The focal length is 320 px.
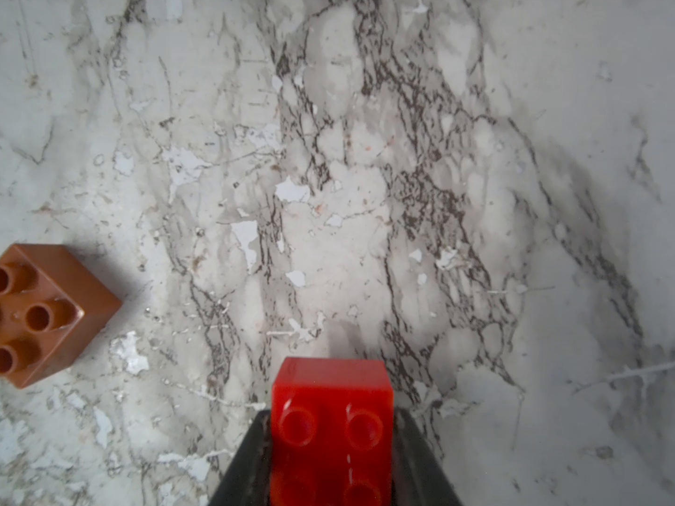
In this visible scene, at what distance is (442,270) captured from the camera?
0.413ft

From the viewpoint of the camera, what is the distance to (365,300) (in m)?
0.124

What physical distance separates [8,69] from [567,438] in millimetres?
253

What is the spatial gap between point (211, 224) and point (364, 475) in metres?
0.092

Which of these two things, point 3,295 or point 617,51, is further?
point 617,51

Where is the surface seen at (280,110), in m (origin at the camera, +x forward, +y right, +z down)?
(0.121, -0.022, -0.051)

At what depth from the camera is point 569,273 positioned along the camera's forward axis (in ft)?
0.425

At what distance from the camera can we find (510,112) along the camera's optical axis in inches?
5.03

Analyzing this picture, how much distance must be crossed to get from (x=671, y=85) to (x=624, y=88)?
0.78 inches

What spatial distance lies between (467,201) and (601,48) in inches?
3.13

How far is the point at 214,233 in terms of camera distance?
0.390 feet

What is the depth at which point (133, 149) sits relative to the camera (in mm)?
116

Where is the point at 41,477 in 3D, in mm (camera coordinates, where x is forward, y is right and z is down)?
(115, -112, 79)

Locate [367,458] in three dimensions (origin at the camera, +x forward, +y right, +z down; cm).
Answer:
(7.5, 0.7, 4.5)

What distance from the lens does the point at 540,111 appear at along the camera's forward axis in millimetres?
129

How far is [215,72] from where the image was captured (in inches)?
4.68

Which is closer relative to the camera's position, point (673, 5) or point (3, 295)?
point (3, 295)

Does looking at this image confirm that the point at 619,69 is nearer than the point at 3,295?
No

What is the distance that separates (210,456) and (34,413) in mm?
68

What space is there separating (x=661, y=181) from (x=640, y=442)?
0.098 m

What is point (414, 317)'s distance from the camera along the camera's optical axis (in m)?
0.125
